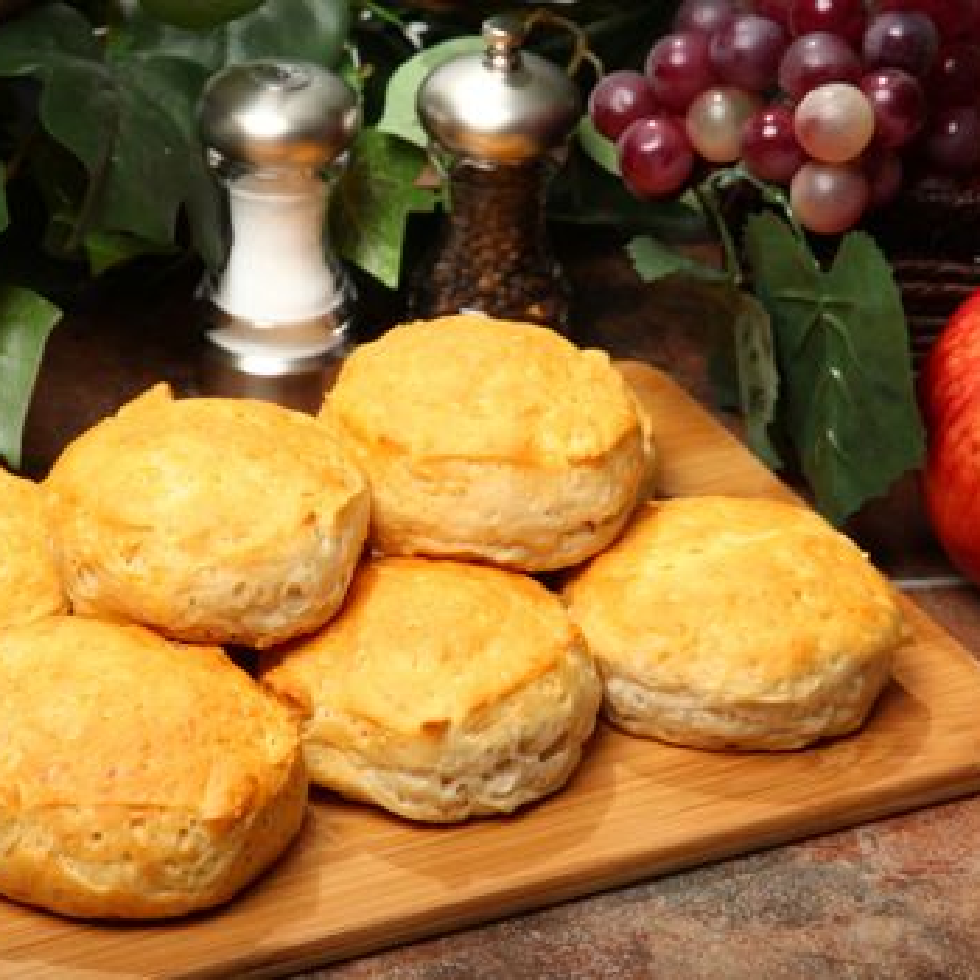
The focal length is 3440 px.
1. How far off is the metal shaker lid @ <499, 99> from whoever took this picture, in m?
About 0.879 m
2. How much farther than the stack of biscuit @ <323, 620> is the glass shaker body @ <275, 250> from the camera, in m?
About 0.138 m
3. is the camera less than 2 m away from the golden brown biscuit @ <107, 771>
Yes
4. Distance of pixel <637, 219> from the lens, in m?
About 0.975 m
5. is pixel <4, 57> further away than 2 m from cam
No
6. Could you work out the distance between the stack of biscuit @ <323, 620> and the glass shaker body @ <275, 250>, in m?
About 0.165 m
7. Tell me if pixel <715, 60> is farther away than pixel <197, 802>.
Yes
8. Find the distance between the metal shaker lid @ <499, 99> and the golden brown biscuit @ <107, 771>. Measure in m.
About 0.249 m
